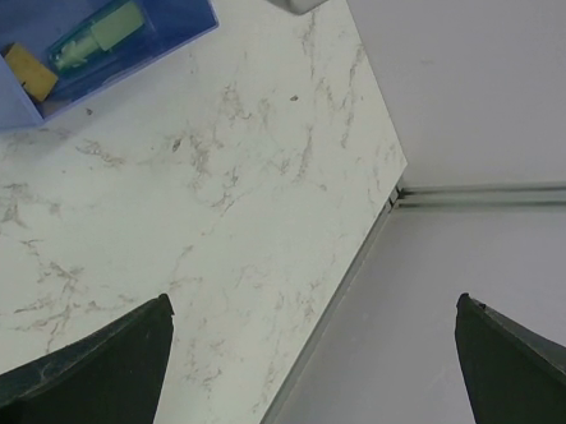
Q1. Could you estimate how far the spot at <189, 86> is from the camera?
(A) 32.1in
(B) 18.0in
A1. B

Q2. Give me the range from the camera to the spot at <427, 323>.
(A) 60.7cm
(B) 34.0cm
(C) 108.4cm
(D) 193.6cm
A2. A

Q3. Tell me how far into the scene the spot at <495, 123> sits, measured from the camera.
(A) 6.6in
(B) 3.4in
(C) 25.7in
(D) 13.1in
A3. C

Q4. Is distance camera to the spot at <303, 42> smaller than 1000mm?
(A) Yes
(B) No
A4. A

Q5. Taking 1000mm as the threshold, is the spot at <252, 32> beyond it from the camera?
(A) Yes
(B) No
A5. B

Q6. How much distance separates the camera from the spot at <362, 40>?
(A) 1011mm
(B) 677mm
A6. B

